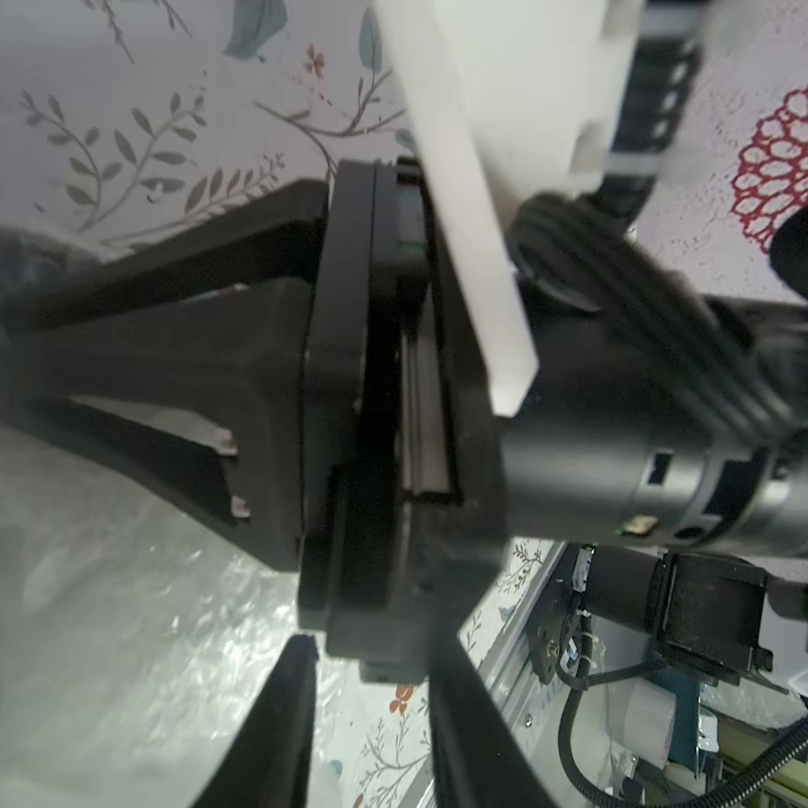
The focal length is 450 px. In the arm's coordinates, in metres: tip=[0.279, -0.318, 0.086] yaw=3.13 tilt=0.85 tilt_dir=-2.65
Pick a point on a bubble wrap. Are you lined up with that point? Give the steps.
Bubble wrap: at (25, 644)
Spot straight below the gripper: (394, 655)
Gap right in the image ~ -0.054 m
Gap up in the image ~ -0.008 m (as if seen from straight overhead; perspective puts the point's pixel above the landing spot)
Image right, in the arm's axes = (cos(yaw), sin(yaw)) = (cos(3.13), sin(3.13)) = (-1.000, 0.012)
Image up, in the arm's axes = (-sin(yaw), cos(yaw)) = (-0.012, -1.000)
Move = gap right * image right + gap up * image up = -0.054 * (-1.000, 0.012) + (-0.008) * (-0.012, -1.000) = (0.054, 0.007) m
Target = tip + move = (0.279, -0.318) + (0.054, 0.007) = (0.333, -0.311) m
Length of the move = sqrt(0.054**2 + 0.007**2) = 0.054 m
Lined up (within 0.02 m)? 0.054 >= 0.02, so no
